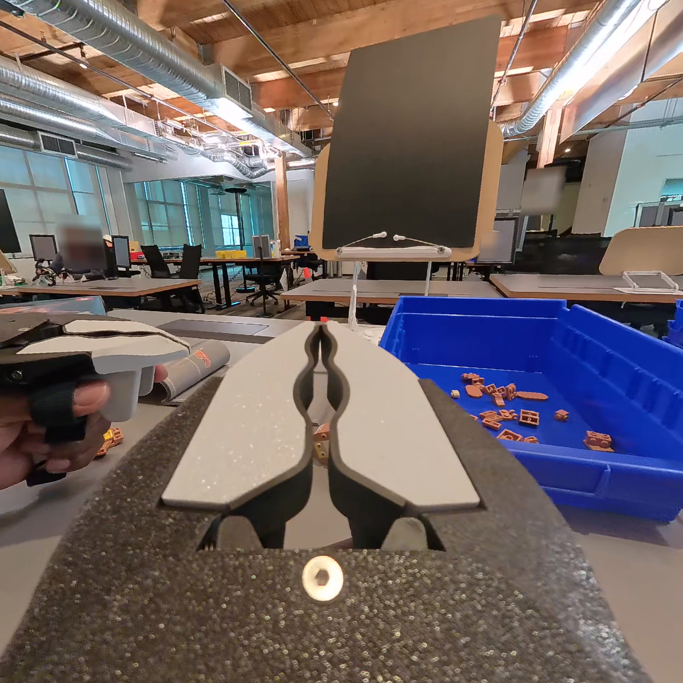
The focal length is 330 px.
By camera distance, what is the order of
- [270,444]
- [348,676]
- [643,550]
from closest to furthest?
[348,676] → [270,444] → [643,550]

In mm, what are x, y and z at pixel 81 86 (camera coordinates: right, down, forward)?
(-3893, -3792, 4810)

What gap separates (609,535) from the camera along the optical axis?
22.2 centimetres

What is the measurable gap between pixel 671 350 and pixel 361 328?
18.64 inches

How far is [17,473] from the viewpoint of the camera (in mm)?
213

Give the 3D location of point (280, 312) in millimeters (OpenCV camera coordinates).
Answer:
(-902, -405, 4778)

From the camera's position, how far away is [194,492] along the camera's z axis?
0.063m

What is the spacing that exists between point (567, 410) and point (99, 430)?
44.7 centimetres

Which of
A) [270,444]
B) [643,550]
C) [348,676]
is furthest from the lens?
[643,550]

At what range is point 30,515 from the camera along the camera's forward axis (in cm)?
22.4

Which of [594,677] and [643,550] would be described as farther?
[643,550]

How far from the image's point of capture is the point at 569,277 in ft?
6.907

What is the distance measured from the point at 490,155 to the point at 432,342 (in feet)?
1.108

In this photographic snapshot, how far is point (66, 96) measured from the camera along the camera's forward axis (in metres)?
4.308

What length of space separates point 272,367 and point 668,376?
0.995 feet

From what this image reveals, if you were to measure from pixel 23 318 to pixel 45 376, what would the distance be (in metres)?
0.074

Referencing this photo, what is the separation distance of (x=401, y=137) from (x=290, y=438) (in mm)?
693

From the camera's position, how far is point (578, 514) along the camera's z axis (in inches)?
9.32

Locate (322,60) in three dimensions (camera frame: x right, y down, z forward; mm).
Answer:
(-256, -3431, 4155)

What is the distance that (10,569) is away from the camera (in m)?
0.185

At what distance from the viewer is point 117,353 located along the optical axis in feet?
0.653

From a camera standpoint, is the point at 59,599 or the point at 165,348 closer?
the point at 59,599

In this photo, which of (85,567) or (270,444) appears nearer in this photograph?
(85,567)
